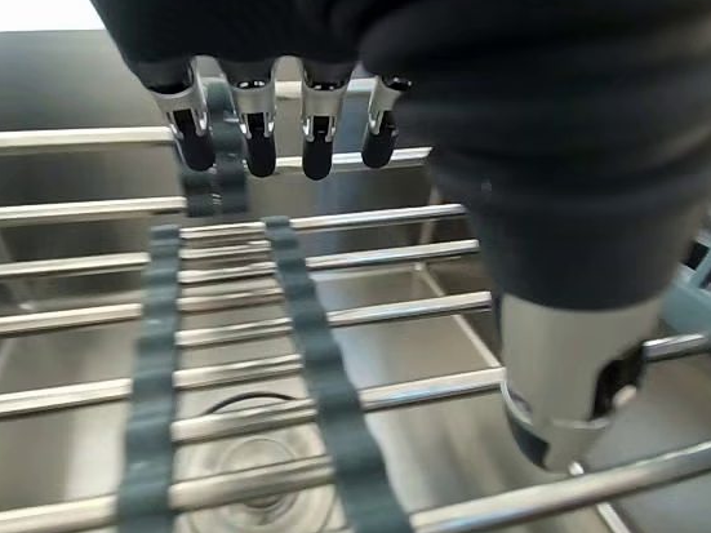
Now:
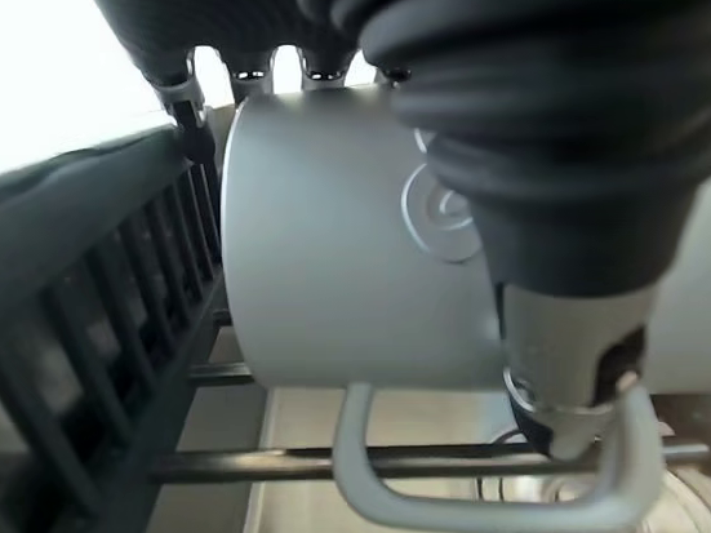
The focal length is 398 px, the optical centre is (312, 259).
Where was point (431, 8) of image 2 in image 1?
on the gripper
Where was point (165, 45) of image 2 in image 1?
on the gripper
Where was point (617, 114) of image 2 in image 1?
on the gripper
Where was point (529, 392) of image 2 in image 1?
on the gripper
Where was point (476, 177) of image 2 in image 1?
on the gripper
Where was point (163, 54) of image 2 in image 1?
on the gripper
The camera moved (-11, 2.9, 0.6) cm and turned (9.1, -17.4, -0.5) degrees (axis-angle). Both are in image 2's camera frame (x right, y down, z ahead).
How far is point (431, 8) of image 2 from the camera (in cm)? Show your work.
Same point in image 1: it moves with the camera, so can't triangulate
Depth by eye ≈ 4.6 cm
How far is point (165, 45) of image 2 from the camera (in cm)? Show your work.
Same point in image 1: it moves with the camera, so can't triangulate
Depth by eye ≈ 8.5 cm
